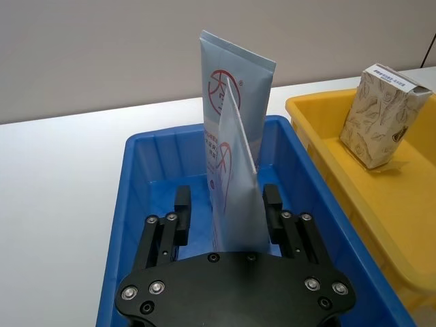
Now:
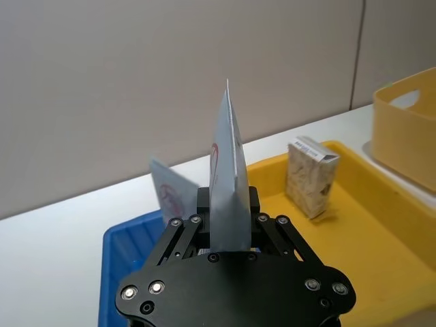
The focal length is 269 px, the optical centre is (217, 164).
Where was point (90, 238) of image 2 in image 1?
[109, 150]
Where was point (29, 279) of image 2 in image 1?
[41, 179]
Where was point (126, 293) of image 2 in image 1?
on the gripper
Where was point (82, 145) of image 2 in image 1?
[113, 45]
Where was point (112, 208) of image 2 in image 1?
[137, 125]
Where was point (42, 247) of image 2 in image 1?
[58, 151]
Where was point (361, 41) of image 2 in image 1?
out of view
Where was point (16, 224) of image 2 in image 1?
[33, 124]
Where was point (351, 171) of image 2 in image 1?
[431, 122]
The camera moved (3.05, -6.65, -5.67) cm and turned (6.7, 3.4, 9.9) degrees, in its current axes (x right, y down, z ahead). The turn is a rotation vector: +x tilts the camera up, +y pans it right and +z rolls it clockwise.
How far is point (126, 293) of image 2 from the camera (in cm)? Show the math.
In image 1: it moves with the camera, so can't triangulate
Depth ≈ 10.6 cm
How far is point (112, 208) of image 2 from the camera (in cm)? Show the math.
In image 1: (137, 125)
Lens distortion: small
With the camera's turn undone = (137, 125) rotated by (-6.7, -3.4, -9.9) degrees = (117, 172)
Disparity in y = 172 - 208 = -36 px
Pixels from centre = 172 - 164 = 8 px
Depth = (focal length * move down - pixels from centre * move ahead) / disparity = (269 * (-6.65) - 8 * (-5.67)) / (-36) = (-1788.85 - (-45.36)) / (-36) = -1743.49 / (-36) = 48.4 cm
